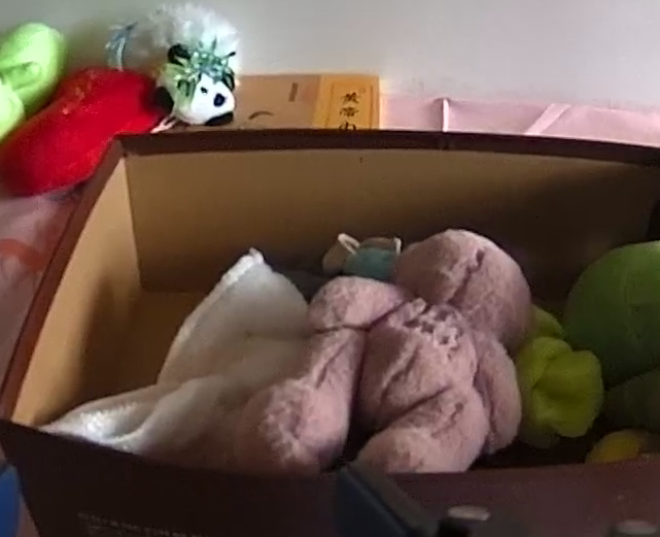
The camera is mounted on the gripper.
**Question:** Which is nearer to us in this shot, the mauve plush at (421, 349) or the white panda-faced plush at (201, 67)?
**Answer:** Should be the mauve plush.

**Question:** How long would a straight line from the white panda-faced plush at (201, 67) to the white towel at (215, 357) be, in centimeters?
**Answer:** 34.6 cm or so.

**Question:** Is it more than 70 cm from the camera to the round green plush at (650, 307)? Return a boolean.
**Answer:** false

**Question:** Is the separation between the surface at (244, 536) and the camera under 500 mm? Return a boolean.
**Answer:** true

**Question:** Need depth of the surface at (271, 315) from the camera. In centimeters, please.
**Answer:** Approximately 33.3 cm.

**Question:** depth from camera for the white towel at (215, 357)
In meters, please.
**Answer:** Its depth is about 0.325 m.

